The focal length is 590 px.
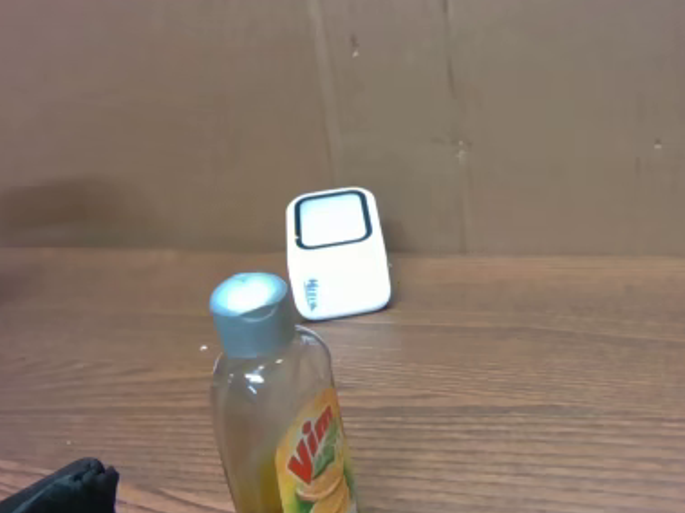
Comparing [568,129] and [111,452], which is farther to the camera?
[568,129]

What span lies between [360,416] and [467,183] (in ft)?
1.007

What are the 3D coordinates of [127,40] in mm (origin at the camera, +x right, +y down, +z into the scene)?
(-243, -248, 723)

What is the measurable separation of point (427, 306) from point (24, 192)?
64.8cm

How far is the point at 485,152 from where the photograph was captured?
0.597 m

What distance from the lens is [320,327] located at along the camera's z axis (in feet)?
1.784

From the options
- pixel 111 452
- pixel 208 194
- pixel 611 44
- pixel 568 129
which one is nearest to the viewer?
pixel 111 452

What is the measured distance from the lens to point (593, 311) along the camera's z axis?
1.582 feet

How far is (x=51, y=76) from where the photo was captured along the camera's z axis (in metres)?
0.794

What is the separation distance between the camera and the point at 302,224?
58.0 centimetres

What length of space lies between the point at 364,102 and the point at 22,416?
422 millimetres

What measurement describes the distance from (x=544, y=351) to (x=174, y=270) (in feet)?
1.543

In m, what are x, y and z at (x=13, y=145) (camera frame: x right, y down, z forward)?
(-0.442, -0.151, 0.872)

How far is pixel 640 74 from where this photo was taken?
50.6 centimetres

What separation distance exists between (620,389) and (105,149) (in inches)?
27.21

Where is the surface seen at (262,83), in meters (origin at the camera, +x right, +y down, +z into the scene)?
(-0.084, -0.190, 0.673)

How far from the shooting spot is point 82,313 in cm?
66.3

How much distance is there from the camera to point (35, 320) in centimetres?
66.8

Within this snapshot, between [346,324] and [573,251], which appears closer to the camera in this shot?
[346,324]

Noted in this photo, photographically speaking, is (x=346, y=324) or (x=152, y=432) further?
(x=346, y=324)

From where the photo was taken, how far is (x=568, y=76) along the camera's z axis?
0.533 metres

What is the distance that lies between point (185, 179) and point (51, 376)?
31.1cm

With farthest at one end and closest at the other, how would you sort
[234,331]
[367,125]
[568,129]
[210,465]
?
[367,125], [568,129], [210,465], [234,331]
